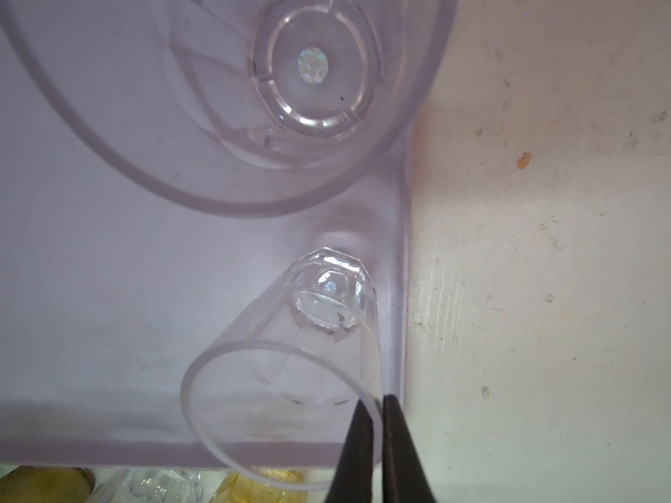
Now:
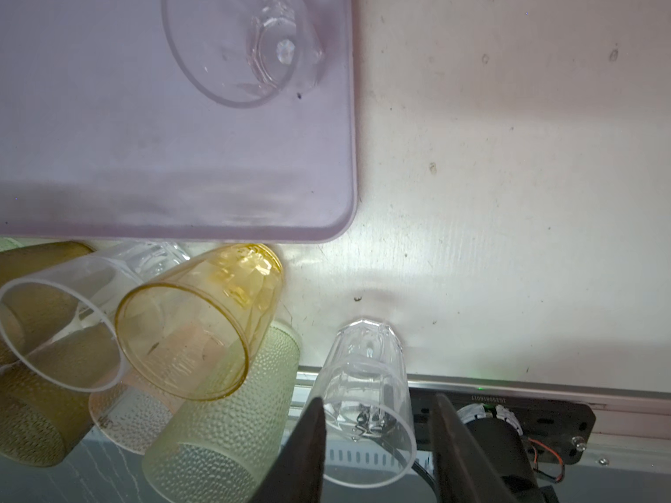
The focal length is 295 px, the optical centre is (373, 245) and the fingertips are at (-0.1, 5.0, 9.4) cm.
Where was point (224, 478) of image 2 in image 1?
out of view
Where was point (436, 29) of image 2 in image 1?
[497, 270]
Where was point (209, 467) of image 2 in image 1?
out of view
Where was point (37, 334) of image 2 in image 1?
out of view
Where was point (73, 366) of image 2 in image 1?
out of view
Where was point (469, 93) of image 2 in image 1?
[530, 327]
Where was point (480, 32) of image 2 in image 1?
[546, 274]
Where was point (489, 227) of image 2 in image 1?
[545, 443]
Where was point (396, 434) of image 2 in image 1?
out of view
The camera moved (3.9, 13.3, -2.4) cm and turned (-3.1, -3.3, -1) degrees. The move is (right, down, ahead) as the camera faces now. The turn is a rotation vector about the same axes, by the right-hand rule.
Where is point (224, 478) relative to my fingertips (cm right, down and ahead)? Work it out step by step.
Same point in image 1: out of view, so can't triangulate
Estimated depth ≈ 22.0 cm
Right of the camera ≈ -11.2 cm
Down from the camera ≈ 16.3 cm
From the fingertips = (right, down, depth) - fingertips = (-11.2, 16.3, 22.0) - (-0.1, 5.0, 9.4) = (-11.1, 11.3, 12.6) cm
Between the fingers? no
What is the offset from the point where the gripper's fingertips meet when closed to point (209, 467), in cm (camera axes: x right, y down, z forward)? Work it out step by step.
Same point in image 1: out of view, so can't triangulate
Estimated depth ≈ 22.4 cm
Right of the camera ≈ -12.5 cm
Down from the camera ≈ 15.9 cm
From the fingertips = (right, down, depth) - fingertips = (-12.5, 15.9, 22.4) - (-0.1, 5.0, 9.4) = (-12.4, 10.9, 13.0) cm
Between the fingers? no
